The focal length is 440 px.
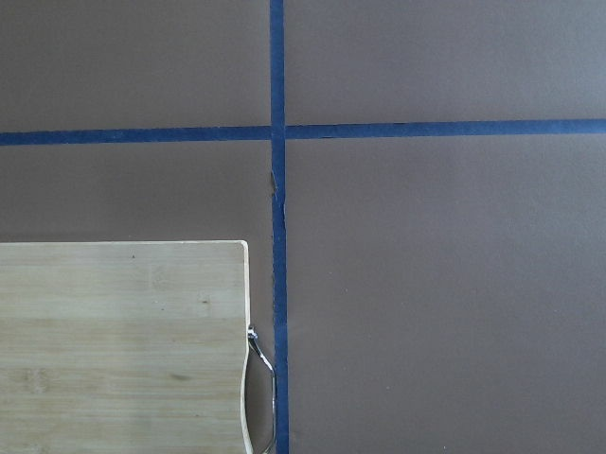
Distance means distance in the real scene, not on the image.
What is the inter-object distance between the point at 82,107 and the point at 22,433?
0.814 feet

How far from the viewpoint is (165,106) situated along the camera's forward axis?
0.326m

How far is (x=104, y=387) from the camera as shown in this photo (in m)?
0.321

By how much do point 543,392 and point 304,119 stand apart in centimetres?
27.0

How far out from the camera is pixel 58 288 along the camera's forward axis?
1.048ft

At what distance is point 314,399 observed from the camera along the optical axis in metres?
0.331

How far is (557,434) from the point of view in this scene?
32.6 cm

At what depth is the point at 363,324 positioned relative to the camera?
328 mm

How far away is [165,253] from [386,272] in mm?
163

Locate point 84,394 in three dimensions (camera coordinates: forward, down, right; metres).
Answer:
(0.321, 0.125, -0.161)

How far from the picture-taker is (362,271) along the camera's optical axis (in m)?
0.326

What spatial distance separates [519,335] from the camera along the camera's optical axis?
32.4 cm

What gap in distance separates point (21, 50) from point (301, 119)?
218 mm

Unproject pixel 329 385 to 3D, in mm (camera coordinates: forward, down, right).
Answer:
(330, 121, 19)

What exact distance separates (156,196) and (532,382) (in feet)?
1.028

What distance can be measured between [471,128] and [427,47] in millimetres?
66

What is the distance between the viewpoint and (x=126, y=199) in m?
0.330

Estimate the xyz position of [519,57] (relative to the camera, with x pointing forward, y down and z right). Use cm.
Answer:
(31.5, -12.2, 15.5)
